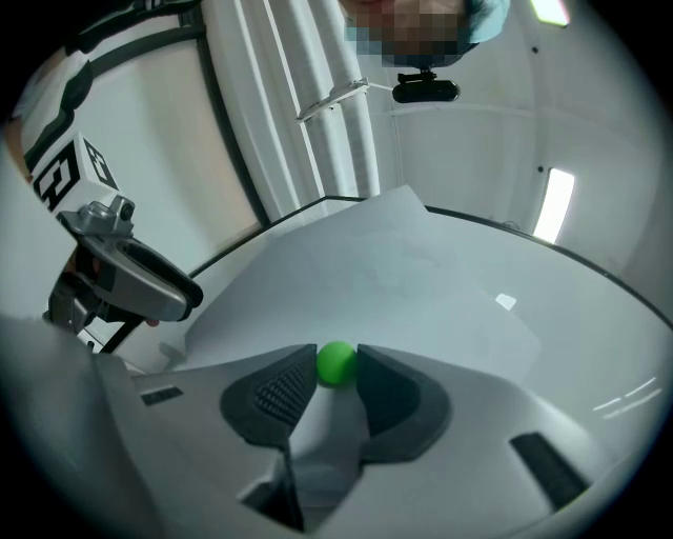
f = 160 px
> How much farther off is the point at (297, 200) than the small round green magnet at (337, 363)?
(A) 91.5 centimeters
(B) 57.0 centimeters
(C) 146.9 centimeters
A
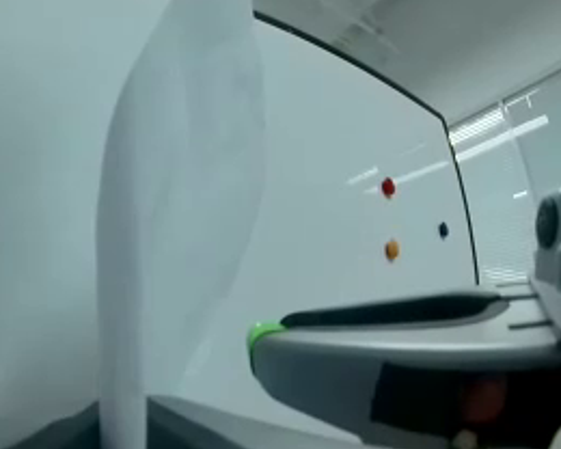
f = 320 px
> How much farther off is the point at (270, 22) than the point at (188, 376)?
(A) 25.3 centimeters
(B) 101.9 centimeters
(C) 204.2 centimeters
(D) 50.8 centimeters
A
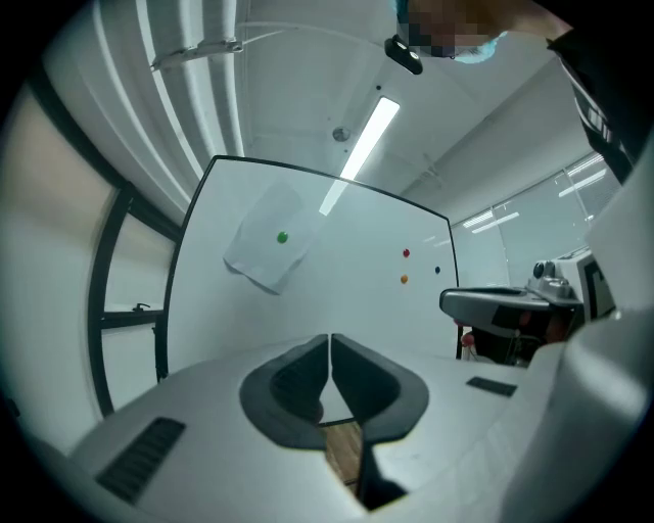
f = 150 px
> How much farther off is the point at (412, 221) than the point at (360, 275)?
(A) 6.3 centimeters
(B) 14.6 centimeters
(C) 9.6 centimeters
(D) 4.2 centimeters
B
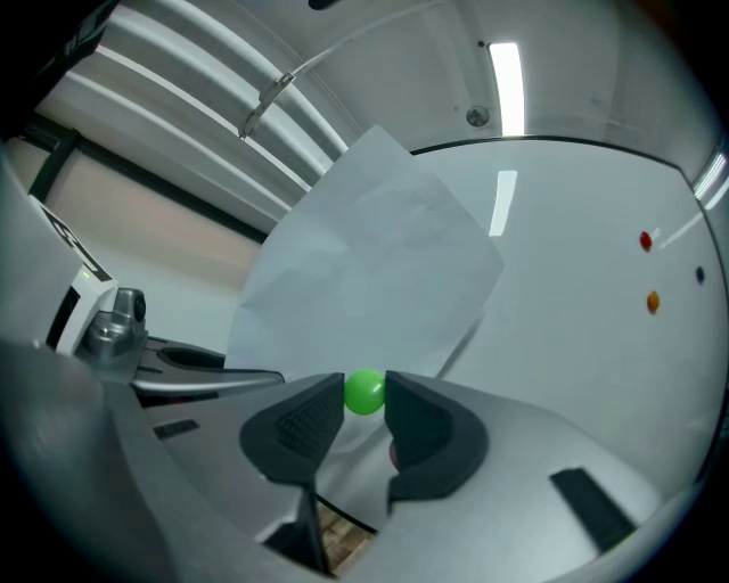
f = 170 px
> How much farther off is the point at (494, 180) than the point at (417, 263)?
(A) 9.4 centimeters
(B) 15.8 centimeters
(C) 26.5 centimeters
A
